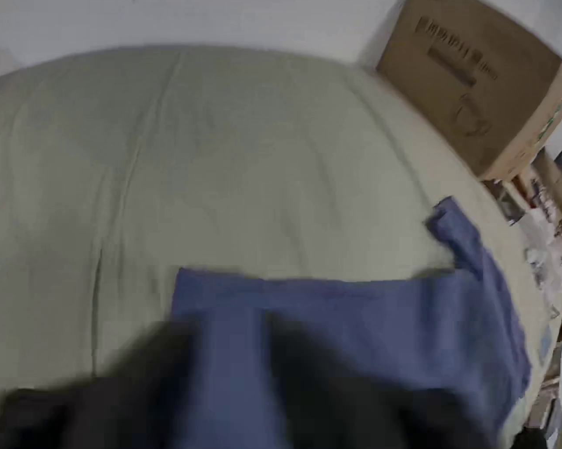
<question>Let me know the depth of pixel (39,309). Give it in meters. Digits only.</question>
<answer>0.150</answer>
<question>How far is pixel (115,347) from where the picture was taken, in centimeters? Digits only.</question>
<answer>16.6</answer>
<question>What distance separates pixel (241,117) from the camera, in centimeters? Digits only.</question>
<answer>39.6</answer>
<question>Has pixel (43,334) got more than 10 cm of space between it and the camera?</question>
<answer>Yes</answer>
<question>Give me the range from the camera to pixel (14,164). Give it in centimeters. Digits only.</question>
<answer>20.9</answer>
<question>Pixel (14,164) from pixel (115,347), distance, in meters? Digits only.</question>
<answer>0.318</answer>
